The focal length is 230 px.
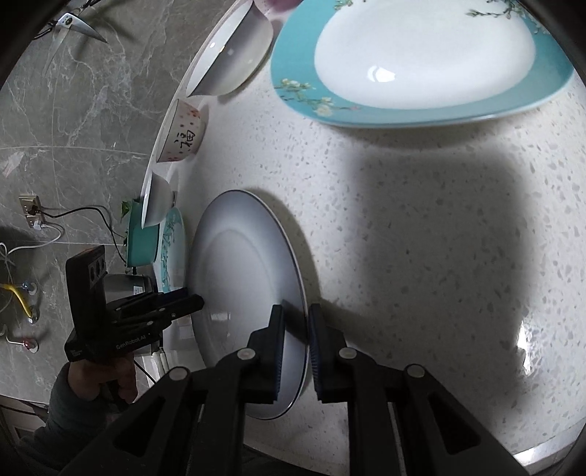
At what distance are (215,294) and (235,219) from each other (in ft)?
0.289

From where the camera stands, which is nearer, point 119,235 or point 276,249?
point 276,249

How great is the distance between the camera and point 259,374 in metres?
0.073

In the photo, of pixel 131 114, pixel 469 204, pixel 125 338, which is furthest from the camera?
pixel 131 114

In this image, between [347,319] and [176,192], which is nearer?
[347,319]

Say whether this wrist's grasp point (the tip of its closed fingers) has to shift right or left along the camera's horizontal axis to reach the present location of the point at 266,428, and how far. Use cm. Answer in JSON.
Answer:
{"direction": "left", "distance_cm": 2.5}

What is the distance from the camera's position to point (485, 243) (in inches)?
2.38

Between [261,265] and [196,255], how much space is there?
12.6 centimetres

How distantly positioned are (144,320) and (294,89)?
237 millimetres

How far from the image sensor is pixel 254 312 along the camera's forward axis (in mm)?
165

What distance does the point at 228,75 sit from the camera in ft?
0.549

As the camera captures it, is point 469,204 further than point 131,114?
No

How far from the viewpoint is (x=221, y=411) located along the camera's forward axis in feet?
0.162

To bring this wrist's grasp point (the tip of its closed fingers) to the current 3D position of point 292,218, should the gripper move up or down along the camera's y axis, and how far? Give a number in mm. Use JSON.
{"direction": "up", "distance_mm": 57}

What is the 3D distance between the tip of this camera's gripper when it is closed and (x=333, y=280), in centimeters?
3.4

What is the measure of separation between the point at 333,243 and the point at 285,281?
1.52 inches

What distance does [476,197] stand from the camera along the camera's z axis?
2.46 inches

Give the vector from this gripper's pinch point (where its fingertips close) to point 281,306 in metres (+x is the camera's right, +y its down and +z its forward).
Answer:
(-0.008, -0.004, 0.001)

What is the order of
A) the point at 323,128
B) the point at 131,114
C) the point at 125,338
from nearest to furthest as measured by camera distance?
the point at 323,128, the point at 125,338, the point at 131,114

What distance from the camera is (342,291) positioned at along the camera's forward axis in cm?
10.9

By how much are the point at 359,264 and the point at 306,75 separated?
12.3 cm

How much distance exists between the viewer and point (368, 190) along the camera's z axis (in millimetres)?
99

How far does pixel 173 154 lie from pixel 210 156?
0.074 m

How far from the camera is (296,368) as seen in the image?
0.406ft

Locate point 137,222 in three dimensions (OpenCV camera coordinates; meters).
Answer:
(-0.354, -0.069, 0.416)

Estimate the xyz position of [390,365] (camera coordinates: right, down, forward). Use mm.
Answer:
(46, 53, 87)

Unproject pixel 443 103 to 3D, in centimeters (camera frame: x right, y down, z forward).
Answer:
(6.6, -6.6, 6.5)
